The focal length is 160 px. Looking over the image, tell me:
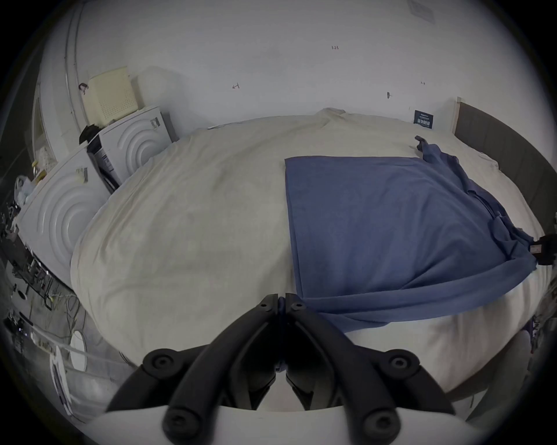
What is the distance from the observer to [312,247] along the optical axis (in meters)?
0.20

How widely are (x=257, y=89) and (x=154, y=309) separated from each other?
1.17m

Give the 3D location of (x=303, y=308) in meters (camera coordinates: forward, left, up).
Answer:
(0.086, -0.014, -0.049)

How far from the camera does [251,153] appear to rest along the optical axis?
1.462 ft

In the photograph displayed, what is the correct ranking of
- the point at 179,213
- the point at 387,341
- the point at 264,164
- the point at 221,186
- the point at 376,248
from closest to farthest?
the point at 387,341, the point at 376,248, the point at 179,213, the point at 221,186, the point at 264,164

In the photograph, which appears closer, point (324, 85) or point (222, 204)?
point (222, 204)

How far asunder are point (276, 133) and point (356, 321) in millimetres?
609

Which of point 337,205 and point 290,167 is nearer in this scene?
point 337,205

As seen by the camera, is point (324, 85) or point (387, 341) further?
point (324, 85)

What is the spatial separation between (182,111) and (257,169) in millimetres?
1173

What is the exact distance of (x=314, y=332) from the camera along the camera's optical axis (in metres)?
0.07

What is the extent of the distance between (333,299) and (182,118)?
1.49 meters

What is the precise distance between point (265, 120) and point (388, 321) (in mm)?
969

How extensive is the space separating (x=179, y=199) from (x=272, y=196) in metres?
0.22

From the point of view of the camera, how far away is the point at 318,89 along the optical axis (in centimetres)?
77.0

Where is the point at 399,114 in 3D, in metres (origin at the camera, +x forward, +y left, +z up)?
(0.744, -0.804, 0.721)

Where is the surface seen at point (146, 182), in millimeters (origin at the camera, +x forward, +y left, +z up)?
(469, 487, 149)

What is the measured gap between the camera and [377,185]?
0.27 metres

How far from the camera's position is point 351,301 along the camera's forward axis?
5.05 inches

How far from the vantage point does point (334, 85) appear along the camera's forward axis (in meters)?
0.73

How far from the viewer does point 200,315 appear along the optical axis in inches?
6.59

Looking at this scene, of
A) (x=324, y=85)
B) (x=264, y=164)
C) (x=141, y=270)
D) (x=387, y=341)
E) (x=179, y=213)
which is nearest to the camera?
(x=387, y=341)

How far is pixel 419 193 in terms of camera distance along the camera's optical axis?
0.24 metres
